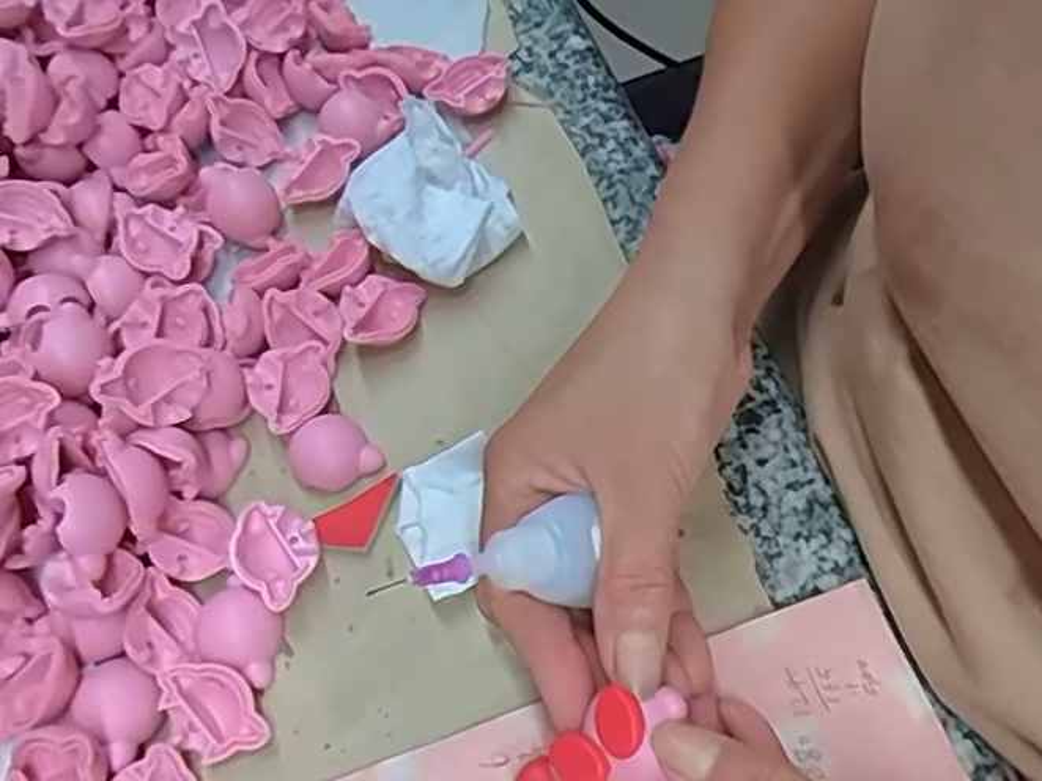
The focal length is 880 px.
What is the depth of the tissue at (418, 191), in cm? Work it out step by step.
Opposite edges: (400, 107), (523, 232)
Physical size ≈ 6.8 cm
Size in pixels = sqrt((523 - 400)^2 + (232 - 107)^2) = 175 px
Distance = focal length * physical size / size in pixels = 880 * 6.8 / 175 = 34.2 cm
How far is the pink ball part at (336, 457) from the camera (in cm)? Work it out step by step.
Opposite edges: (293, 474), (366, 435)
Physical size ≈ 3.0 cm
Size in pixels = sqrt((366 - 293)^2 + (474 - 435)^2) = 83 px
Distance = focal length * physical size / size in pixels = 880 * 3.0 / 83 = 31.8 cm
